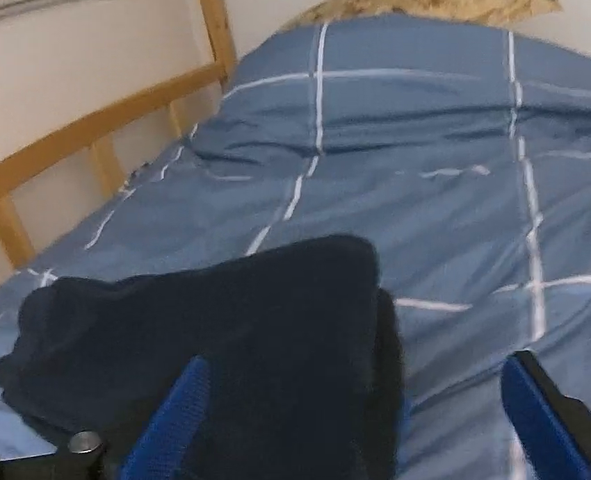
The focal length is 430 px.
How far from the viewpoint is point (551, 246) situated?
36.9 cm

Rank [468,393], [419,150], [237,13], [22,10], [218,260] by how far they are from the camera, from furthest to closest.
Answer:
[237,13], [22,10], [419,150], [218,260], [468,393]

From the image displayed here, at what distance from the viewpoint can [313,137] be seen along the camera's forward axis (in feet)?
2.372

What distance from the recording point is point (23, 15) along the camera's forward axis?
717 mm

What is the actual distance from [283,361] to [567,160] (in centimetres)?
52.5

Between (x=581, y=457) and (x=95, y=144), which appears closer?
(x=581, y=457)

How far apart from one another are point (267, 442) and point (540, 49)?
2.644 ft

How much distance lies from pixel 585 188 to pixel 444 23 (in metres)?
0.397

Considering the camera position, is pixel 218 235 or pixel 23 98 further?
pixel 23 98

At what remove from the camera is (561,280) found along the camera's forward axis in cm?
33.3

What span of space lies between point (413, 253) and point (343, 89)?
37.3 cm

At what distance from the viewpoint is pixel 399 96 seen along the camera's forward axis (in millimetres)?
666

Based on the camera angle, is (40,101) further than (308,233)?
Yes

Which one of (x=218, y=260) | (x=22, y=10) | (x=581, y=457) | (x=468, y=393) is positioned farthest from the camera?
(x=22, y=10)

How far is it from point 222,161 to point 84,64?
1.603 ft

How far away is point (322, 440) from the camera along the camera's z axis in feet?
0.490

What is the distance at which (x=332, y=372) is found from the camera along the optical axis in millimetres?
174

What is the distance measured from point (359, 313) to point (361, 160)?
489mm

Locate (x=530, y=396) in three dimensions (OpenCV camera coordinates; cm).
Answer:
(5.2, 3.6, 8.2)

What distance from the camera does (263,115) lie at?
2.468 feet

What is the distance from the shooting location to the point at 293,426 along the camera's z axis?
0.157 m

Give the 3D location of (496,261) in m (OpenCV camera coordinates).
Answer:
(0.191, 0.021, 0.380)

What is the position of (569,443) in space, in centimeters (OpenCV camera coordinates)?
(5.1, 4.0, 6.4)
